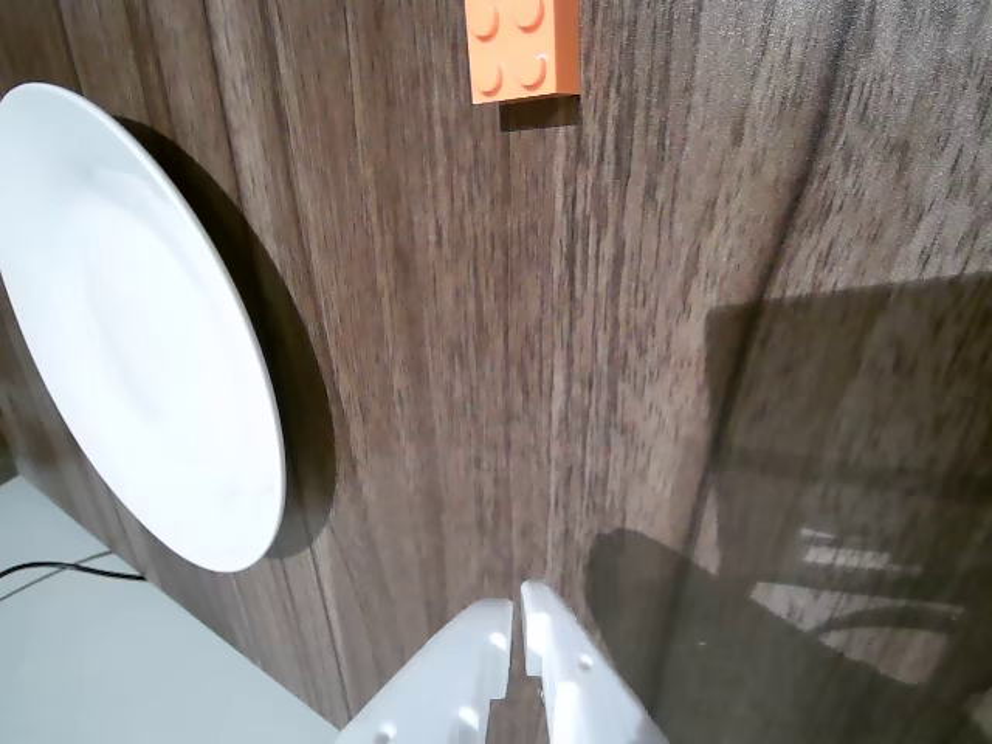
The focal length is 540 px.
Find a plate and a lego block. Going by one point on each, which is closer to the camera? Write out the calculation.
Plate: pixel (134, 318), depth ≈ 23.4 cm
Lego block: pixel (526, 51), depth ≈ 9.3 cm
Depths: 9.3 < 23.4
Answer: lego block
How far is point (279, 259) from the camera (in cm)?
17.0
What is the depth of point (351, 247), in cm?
15.0
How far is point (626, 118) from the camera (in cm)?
9.7
